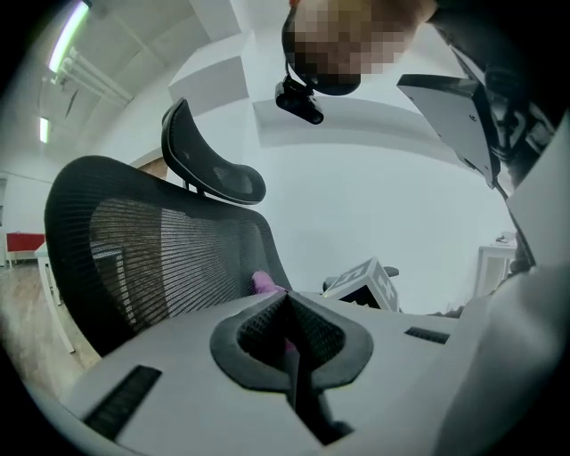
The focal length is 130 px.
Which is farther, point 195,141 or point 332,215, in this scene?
point 332,215

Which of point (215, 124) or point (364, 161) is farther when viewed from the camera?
point (364, 161)

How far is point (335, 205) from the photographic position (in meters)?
0.560

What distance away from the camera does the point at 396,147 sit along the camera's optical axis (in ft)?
1.700

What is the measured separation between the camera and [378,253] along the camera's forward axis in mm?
524

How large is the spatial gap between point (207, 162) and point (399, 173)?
0.792 meters

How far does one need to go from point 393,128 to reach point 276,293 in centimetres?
95.7

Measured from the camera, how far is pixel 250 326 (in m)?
0.065

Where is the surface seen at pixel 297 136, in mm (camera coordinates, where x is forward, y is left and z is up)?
(594, -72, 446)

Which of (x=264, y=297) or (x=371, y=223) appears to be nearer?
(x=264, y=297)

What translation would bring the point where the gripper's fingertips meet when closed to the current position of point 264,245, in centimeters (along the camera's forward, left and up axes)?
(35.9, 7.0, -1.4)

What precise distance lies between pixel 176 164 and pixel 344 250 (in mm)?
604

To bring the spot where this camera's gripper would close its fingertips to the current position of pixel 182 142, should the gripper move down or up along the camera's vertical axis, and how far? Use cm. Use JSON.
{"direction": "up", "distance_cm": 15.9}

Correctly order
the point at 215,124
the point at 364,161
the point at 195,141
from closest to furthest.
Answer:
1. the point at 195,141
2. the point at 215,124
3. the point at 364,161

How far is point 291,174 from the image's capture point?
592 mm

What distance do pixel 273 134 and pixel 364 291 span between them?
2.434ft

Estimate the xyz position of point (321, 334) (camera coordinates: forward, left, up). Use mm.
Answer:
(65, -23, -64)

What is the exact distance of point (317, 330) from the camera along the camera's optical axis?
6.9 cm

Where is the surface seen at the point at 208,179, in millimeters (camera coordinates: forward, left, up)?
(211, 129, 82)

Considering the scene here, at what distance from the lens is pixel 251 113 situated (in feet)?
1.577

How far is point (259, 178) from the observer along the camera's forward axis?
42.2 centimetres

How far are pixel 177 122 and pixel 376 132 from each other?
32.98 inches

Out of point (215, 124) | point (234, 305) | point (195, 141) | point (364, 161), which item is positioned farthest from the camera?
point (364, 161)

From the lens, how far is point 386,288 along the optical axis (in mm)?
115

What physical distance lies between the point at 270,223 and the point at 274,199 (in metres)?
0.111

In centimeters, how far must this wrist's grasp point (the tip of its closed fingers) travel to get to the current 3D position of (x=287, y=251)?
47.6

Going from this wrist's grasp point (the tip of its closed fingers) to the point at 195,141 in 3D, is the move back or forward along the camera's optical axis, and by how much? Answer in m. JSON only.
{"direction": "forward", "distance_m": 0.052}
